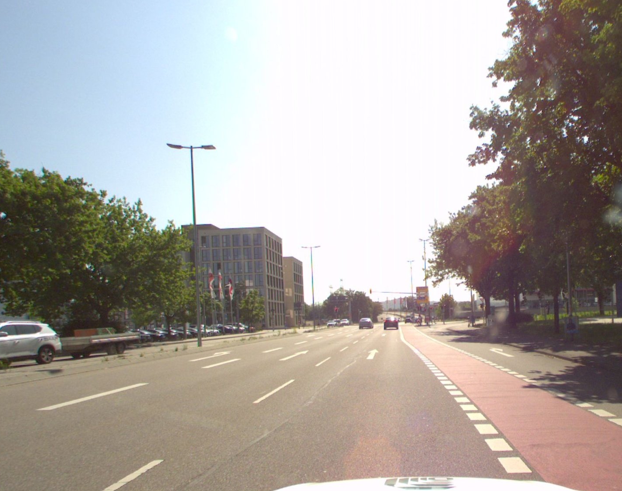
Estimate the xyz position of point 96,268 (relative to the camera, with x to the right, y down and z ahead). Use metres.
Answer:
(-14.39, 1.93, 34.29)

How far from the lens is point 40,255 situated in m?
26.6

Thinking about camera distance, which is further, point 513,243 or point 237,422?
point 513,243

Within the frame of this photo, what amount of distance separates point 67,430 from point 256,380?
15.6 feet

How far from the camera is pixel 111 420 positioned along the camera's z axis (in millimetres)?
7163

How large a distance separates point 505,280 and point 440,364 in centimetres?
2448

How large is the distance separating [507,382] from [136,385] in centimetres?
879

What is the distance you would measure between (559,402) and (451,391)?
2.18 metres

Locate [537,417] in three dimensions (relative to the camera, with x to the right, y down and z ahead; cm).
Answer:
(331, 246, 540)

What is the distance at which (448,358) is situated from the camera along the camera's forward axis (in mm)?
14473

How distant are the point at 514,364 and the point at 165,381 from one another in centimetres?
981

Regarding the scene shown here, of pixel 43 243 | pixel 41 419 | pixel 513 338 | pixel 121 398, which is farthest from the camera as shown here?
pixel 43 243

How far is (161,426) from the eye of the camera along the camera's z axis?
646cm

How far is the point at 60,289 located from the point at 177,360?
2020cm

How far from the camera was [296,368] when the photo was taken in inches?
530

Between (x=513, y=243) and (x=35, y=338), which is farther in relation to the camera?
(x=513, y=243)

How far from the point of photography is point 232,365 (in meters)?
14.9

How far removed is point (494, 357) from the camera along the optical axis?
14053 millimetres

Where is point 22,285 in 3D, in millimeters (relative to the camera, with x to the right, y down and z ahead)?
(-17190, 2846, 31247)

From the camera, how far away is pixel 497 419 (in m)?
5.41

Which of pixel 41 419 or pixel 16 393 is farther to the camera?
pixel 16 393

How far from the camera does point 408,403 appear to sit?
6.89 metres

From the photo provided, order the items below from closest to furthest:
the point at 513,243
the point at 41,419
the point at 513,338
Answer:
the point at 41,419 < the point at 513,338 < the point at 513,243
